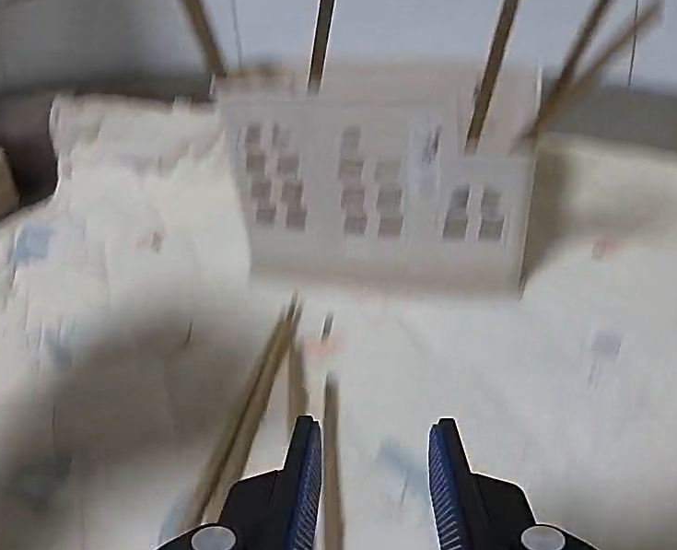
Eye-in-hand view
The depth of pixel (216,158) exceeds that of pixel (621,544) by 28 cm.
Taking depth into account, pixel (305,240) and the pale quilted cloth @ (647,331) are 23 cm apart.
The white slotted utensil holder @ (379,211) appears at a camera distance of 34 cm.
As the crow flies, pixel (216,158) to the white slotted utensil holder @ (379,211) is 21 cm.
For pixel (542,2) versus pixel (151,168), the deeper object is pixel (151,168).
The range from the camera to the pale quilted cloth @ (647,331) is 32 cm.
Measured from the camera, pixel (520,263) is 35 cm away.
